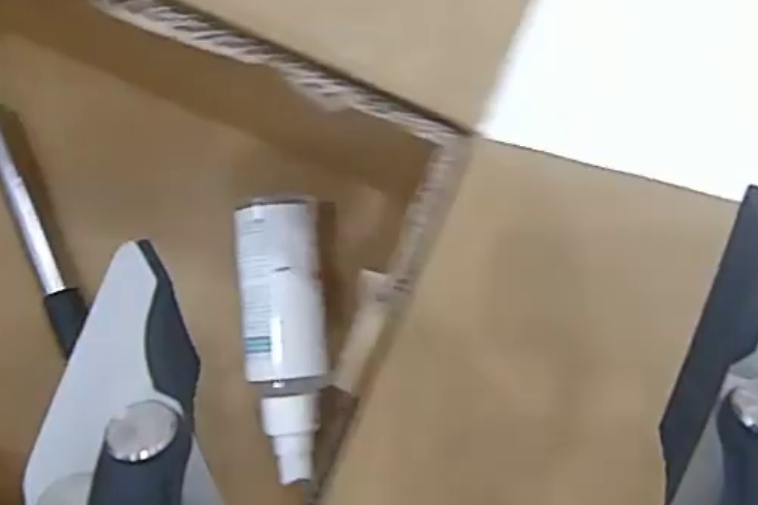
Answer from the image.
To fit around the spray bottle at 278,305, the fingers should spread 1.5 in.
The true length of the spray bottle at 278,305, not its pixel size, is 5.3 in.
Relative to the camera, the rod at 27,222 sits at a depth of 14.1 in.
